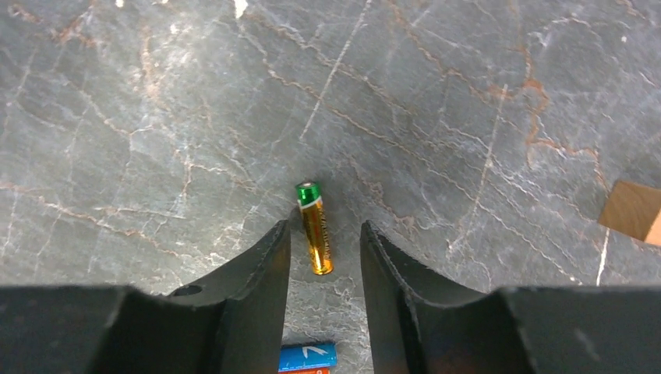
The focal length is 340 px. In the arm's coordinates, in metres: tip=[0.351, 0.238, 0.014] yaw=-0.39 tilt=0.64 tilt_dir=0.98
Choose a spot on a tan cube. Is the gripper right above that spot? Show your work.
Tan cube: at (632, 209)
Spot straight below the gripper: (325, 225)
Gap right in the image ~ 0.147 m
Gap up in the image ~ 0.004 m
Image right, in the arm's axes = (cos(yaw), sin(yaw)) = (cos(-0.39), sin(-0.39)) = (0.925, -0.380)
Image up, in the arm's axes = (-sin(yaw), cos(yaw)) = (0.380, 0.925)
Move = gap right * image right + gap up * image up = 0.147 * (0.925, -0.380) + 0.004 * (0.380, 0.925) = (0.137, -0.052) m
New position = tip + move = (0.351, 0.238) + (0.137, -0.052) = (0.488, 0.186) m
Length of the move = sqrt(0.137**2 + (-0.052)**2) = 0.147 m
Lined up (within 0.02 m)? 0.147 >= 0.02, so no
